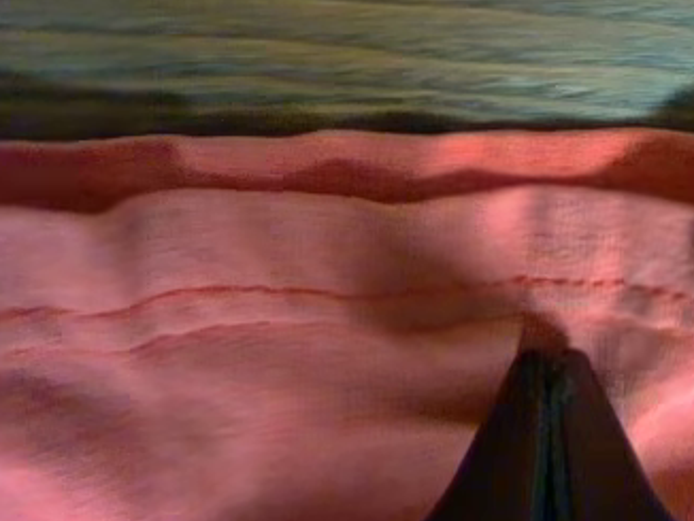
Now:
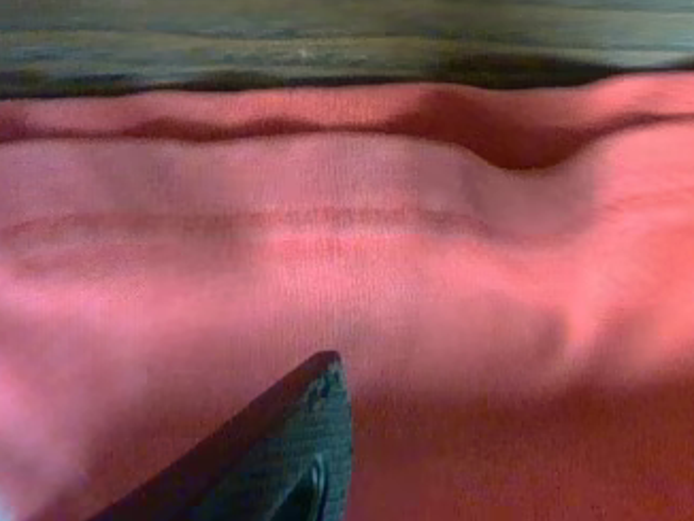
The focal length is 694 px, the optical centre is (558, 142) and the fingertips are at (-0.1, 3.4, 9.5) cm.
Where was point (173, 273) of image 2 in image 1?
[325, 360]
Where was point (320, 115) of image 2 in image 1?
[525, 165]
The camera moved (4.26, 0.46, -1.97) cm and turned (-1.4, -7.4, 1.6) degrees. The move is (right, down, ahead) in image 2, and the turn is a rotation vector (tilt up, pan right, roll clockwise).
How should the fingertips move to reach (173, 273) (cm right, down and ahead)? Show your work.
Same point in image 1: (325, 360)
Lens distortion: small
With the camera's turn undone = (325, 360) rotated by (1.4, 7.4, -1.6) degrees = (428, 340)
Shift in x = 428 - 173 = 255 px
Pixels from centre = 428 - 558 = -130 px
Depth = (focal length × move right - pixels from centre × move ahead) / shift = (694 × 4.26 - (-130) × (-1.97)) / 255 = (2956.44 - 256.1) / 255 = 2700.34 / 255 = 10.6 cm
Right of the camera = (x - centre x) × depth / focal length = (173 - 558) × 10.6 / 694 = -5.9 cm
Down from the camera = (y - centre y) × depth / focal length = (273 - 142) × 10.6 / 694 = 2.0 cm
From the fingertips = (right, down, depth) - fingertips = (-5.9, 2.0, 10.6) - (-0.1, 3.4, 9.5) = (-5.8, -1.4, 1.1) cm
Between the fingers? no
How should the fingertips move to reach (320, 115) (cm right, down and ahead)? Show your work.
Same point in image 1: (525, 165)
Lens distortion: small
With the camera's turn undone = (525, 165) rotated by (1.4, 7.4, -1.6) degrees = (615, 148)
Shift in x = 615 - 320 = 295 px
Pixels from centre = 615 - 558 = 57 px
Depth = (focal length × move right - pixels from centre × move ahead) / shift = (694 × 4.26 - 57 × (-1.97)) / 295 = (2956.44 - (-112.29)) / 295 = 3068.73 / 295 = 10.4 cm
Right of the camera = (x - centre x) × depth / focal length = (320 - 558) × 10.4 / 694 = -3.6 cm
Down from the camera = (y - centre y) × depth / focal length = (115 - 142) × 10.4 / 694 = -0.4 cm
From the fingertips = (right, down, depth) - fingertips = (-3.6, -0.4, 10.4) - (-0.1, 3.4, 9.5) = (-3.5, -3.8, 0.9) cm
Between the fingers? no
